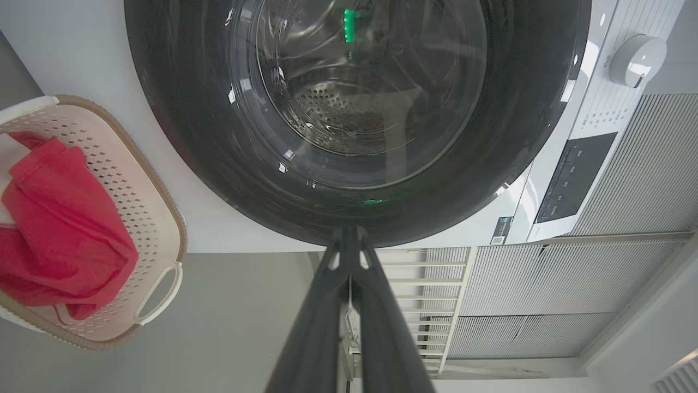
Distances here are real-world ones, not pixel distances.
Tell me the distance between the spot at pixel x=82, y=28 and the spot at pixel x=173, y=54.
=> ~0.142 meters
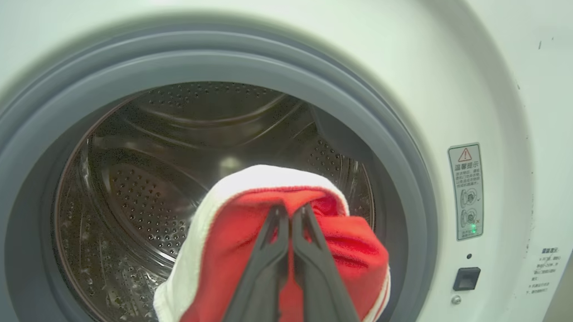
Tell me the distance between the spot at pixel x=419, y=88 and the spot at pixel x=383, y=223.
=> ~0.117 meters
